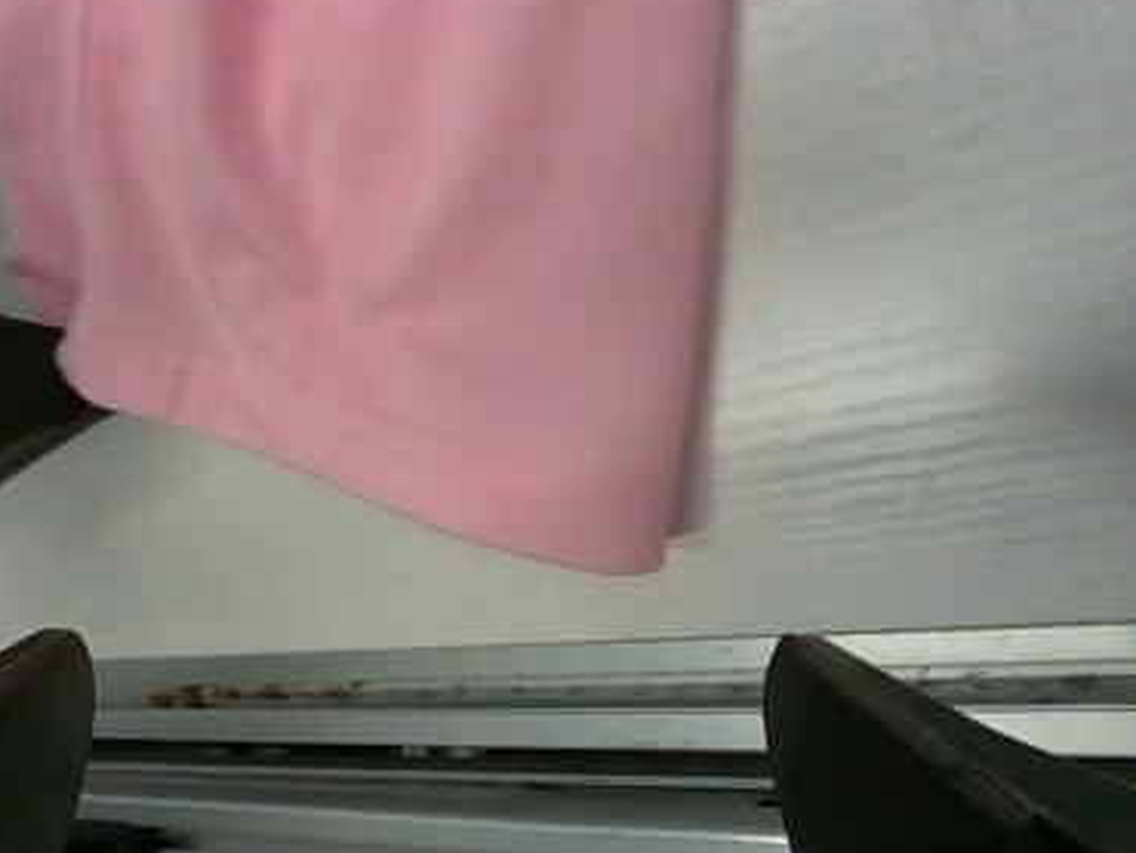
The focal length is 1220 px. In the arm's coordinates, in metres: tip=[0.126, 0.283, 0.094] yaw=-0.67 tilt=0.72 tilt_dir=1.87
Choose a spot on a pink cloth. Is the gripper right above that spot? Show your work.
Pink cloth: at (352, 38)
Going straight down, the gripper lands at: (712, 407)
Offset right in the picture ≈ -0.080 m
Offset up in the picture ≈ 0.056 m
Picture right, in the arm's axes = (cos(yaw), sin(yaw)) = (cos(-0.67), sin(-0.67)) = (0.784, -0.621)
Picture up, in the arm's axes = (-sin(yaw), cos(yaw)) = (0.621, 0.784)
Move = offset right · picture right + offset up · picture up = -0.080 · (0.784, -0.621) + 0.056 · (0.621, 0.784) = (-0.028, 0.094) m
New position = tip + move = (0.126, 0.283) + (-0.028, 0.094) = (0.098, 0.377) m
Distance to move = √((-0.028)² + 0.094²) = 0.098 m
Lined up (within 0.02 m)? 0.098 ≥ 0.02, so no
